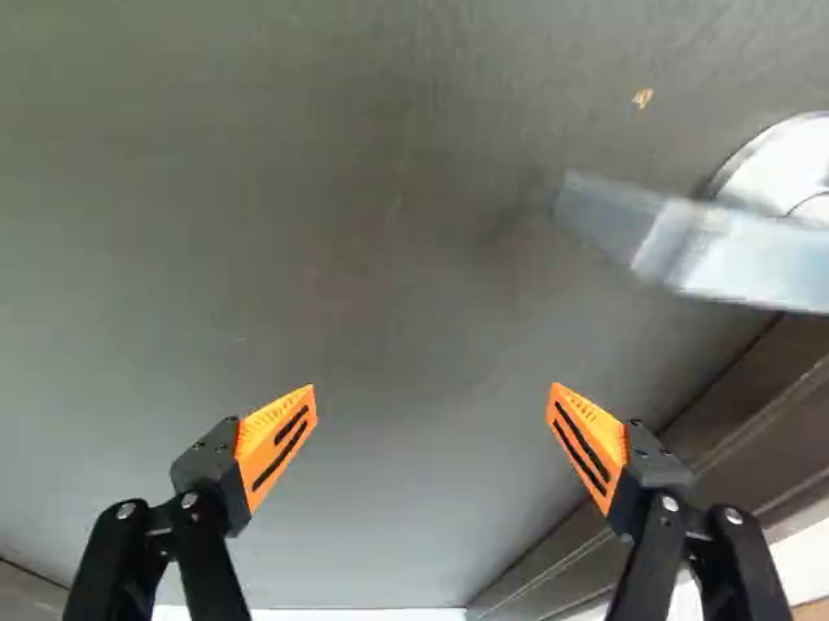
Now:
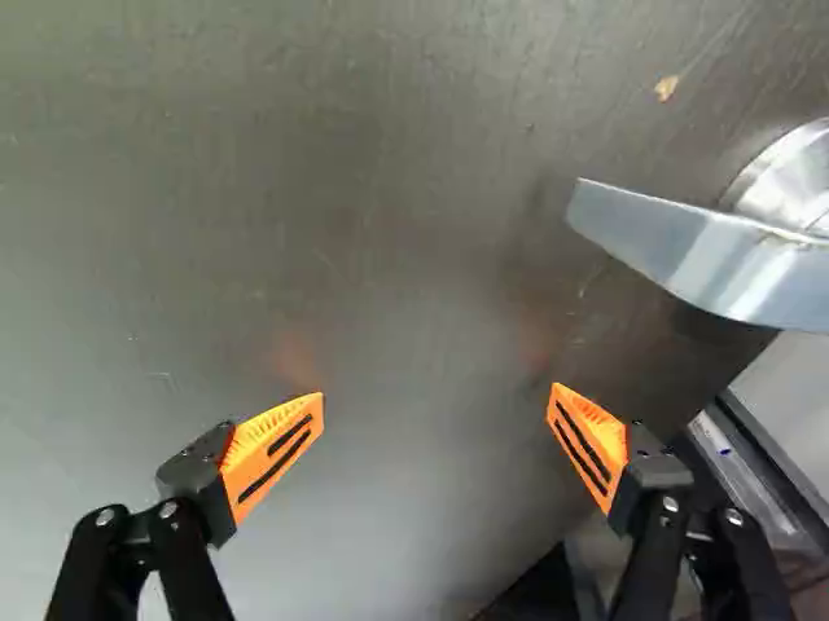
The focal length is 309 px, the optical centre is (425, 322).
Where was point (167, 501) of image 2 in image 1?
on the gripper
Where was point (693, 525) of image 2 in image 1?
on the gripper
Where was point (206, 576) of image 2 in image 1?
on the gripper
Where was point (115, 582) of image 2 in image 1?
on the gripper
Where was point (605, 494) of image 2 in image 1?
on the gripper
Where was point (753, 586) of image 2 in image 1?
on the gripper
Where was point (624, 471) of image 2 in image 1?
on the gripper
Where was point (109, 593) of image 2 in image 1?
on the gripper
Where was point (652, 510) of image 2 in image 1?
on the gripper
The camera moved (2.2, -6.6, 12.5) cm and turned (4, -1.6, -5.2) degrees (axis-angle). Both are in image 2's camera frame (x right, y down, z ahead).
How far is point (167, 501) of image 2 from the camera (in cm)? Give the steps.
Match in image 1: it moves with the camera, so can't triangulate
Depth ≈ 9.8 cm
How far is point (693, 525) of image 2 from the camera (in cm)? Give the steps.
Match in image 1: it moves with the camera, so can't triangulate
Depth ≈ 10.0 cm
